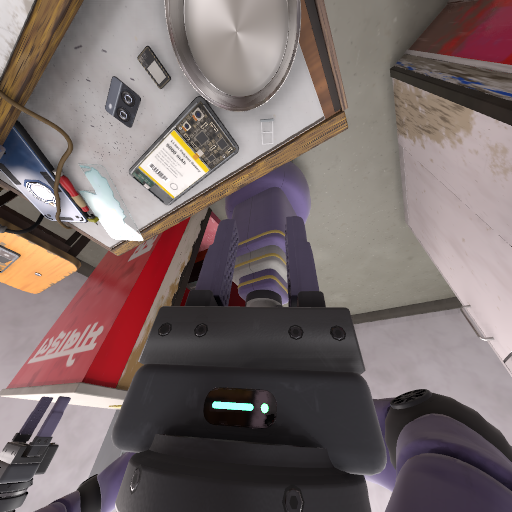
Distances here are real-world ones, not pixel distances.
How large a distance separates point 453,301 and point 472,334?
0.279m

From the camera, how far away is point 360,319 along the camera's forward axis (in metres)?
2.043

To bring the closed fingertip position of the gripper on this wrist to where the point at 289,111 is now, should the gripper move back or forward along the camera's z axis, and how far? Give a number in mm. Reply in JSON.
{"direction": "forward", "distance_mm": 105}

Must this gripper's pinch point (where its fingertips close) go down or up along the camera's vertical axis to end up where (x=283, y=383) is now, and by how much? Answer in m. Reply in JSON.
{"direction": "down", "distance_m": 0.053}

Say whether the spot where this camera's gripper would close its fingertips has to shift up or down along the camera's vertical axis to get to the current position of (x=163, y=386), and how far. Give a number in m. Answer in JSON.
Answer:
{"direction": "down", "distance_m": 0.055}

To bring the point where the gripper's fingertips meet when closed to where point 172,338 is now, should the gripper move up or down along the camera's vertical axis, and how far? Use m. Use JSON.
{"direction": "down", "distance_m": 0.046}

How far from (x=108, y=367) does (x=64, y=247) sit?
0.343 metres

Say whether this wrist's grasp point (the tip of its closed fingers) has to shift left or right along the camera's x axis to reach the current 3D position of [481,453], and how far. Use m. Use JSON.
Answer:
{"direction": "right", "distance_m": 0.112}

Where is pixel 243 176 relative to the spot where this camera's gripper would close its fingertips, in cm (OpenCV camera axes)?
(-2.2, -9.9, 16.5)

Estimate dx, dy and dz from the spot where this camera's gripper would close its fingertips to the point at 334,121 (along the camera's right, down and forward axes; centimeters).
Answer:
(9.0, -14.1, 10.8)

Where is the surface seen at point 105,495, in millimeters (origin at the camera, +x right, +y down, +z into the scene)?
(-314, 500, 416)

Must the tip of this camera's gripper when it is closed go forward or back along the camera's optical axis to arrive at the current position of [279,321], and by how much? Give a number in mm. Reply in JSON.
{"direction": "back", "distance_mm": 62}

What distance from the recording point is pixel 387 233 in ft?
4.129

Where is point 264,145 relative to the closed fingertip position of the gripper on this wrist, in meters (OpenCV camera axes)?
(0.008, -0.127, 0.134)

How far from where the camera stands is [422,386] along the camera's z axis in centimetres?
154.1

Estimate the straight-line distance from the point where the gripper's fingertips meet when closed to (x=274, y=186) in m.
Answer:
0.773

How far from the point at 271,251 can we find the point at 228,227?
0.534 m

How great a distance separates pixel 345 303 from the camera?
194.3cm

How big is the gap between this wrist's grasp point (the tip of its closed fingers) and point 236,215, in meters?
0.756

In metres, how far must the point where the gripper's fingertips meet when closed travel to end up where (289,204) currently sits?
0.794
